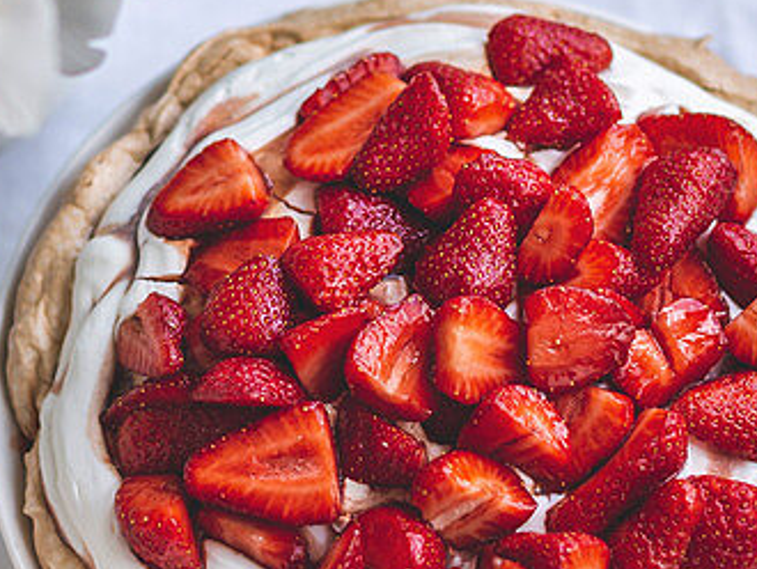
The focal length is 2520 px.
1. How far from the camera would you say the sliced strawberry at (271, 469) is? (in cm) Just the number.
70.0
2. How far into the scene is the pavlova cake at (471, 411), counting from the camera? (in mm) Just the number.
717
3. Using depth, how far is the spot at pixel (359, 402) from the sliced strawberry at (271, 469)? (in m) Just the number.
0.033
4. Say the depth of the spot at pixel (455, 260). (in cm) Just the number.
73.5
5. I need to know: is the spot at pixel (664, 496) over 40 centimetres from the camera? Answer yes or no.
Yes
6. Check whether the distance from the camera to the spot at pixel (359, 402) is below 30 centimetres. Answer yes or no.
No
